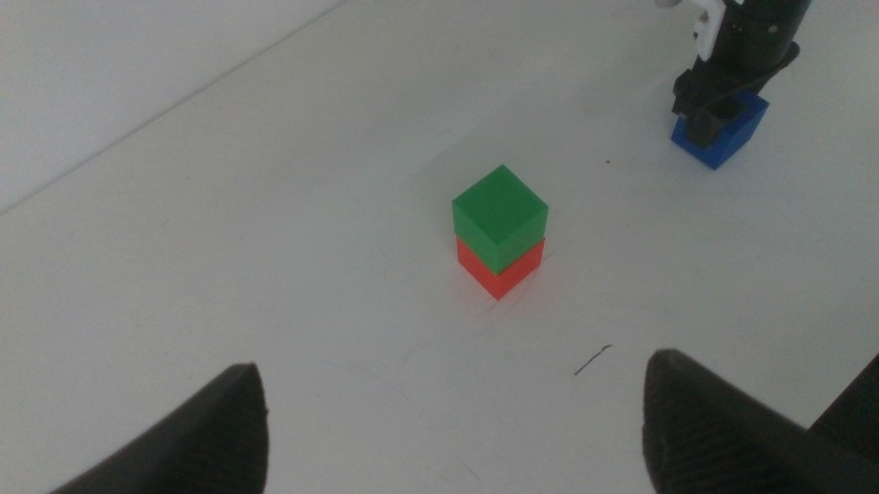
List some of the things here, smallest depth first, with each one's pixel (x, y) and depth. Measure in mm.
green cube: [499, 217], 424 mm
red cube: [500, 284], 485 mm

